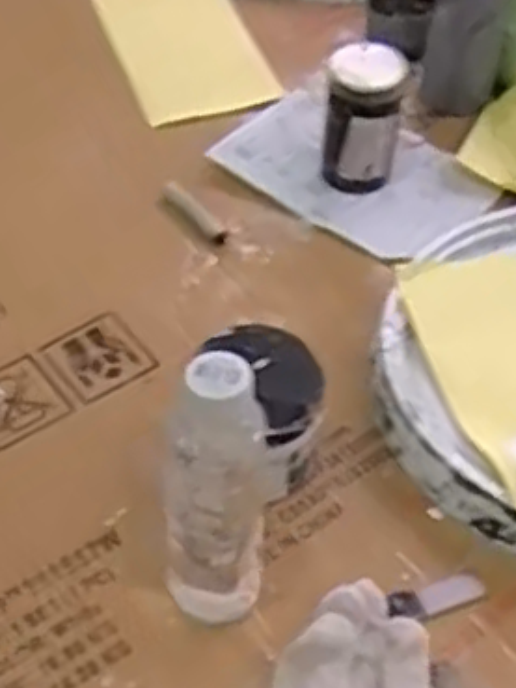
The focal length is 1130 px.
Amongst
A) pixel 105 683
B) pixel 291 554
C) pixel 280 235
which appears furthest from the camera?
pixel 280 235

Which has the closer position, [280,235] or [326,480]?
[326,480]

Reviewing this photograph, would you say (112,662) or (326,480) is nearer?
(112,662)

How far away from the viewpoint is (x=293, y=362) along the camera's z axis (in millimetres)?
677

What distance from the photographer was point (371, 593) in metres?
0.627

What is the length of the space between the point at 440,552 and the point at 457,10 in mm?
435

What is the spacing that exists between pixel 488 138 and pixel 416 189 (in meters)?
0.075

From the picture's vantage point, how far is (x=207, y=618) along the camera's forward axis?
636 mm

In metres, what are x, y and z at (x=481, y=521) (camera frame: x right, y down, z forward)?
(0.136, 0.108, 0.688)

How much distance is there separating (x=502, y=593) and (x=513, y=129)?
0.407m

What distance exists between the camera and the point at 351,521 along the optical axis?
2.279 feet

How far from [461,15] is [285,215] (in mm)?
206

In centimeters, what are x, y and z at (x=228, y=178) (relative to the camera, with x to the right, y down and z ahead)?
(-2.3, -12.9, 88.1)

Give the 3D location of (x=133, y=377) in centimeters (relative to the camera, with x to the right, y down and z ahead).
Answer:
(-8.4, 2.3, 76.0)

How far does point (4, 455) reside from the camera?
0.719m

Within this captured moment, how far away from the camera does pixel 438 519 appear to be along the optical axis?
697 millimetres

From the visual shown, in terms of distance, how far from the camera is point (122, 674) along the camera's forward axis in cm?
62.0

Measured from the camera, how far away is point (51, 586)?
0.657 m

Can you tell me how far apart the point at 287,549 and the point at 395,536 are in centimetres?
6.7

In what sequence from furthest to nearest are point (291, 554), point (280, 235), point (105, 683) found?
point (280, 235)
point (291, 554)
point (105, 683)

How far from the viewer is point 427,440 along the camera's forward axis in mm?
685

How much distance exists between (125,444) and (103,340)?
0.307 ft
